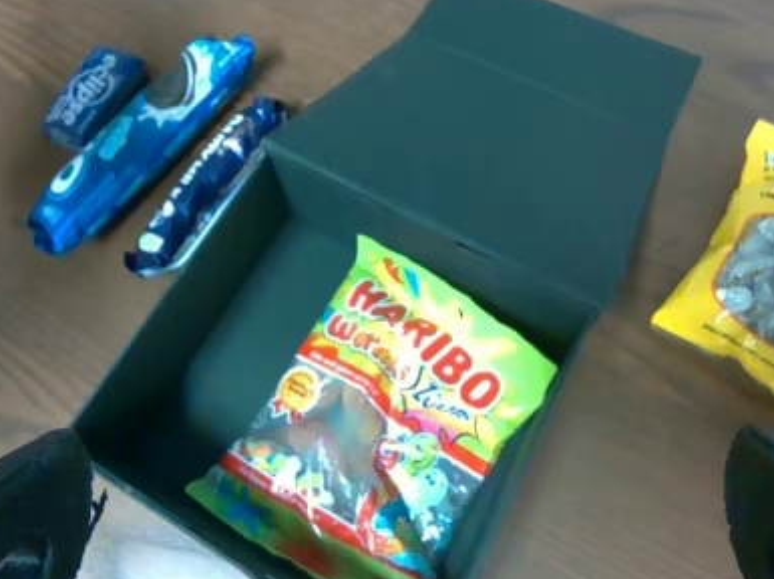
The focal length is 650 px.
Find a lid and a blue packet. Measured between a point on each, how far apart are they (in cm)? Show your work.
Lid: pixel (499, 121), depth ≈ 42.1 cm
Blue packet: pixel (159, 123), depth ≈ 42.2 cm
Offset across the image ≈ 22.0 cm
Depth offset = 42.2 - 42.1 = 0.1 cm
Total distance = sqrt(offset across the image^2 + depth offset^2) = sqrt(22.0^2 + 0.1^2) = 22.0 cm
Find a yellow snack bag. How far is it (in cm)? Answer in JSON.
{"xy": [772, 304], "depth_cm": 36.6}
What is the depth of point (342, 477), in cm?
33.1
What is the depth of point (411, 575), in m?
0.32
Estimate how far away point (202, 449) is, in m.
0.38
